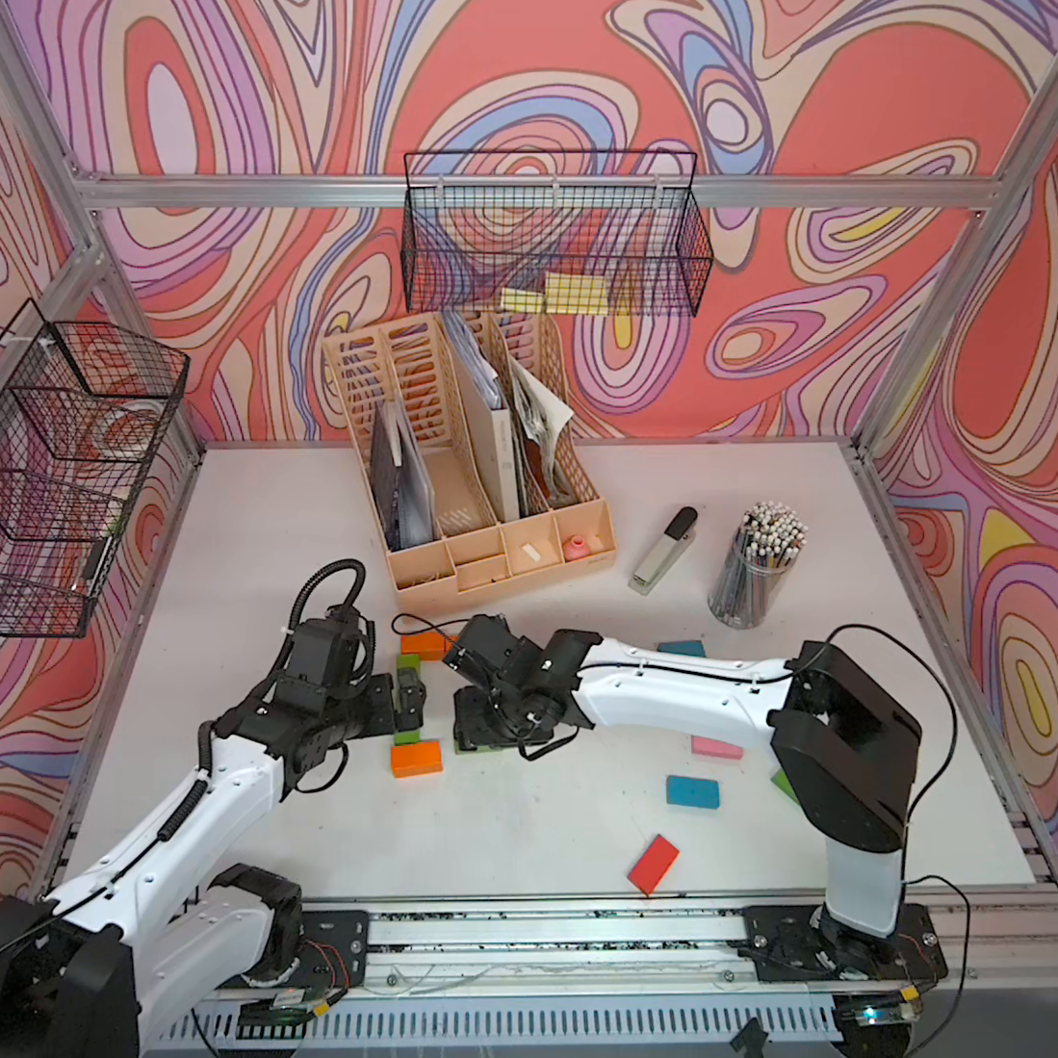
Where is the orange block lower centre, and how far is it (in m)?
(420, 760), 0.878 m
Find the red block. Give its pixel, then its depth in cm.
(657, 859), 80.8 cm
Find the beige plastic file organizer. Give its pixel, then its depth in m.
(480, 476), 1.058 m
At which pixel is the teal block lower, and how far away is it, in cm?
(702, 794), 85.1 cm
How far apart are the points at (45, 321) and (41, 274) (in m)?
0.090
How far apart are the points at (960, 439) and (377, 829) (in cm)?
96.5
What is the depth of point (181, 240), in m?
0.976
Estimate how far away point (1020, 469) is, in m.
0.897
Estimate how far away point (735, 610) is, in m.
0.983
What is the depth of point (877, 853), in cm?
49.6
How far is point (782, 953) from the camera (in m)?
0.744
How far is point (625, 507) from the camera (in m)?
1.155
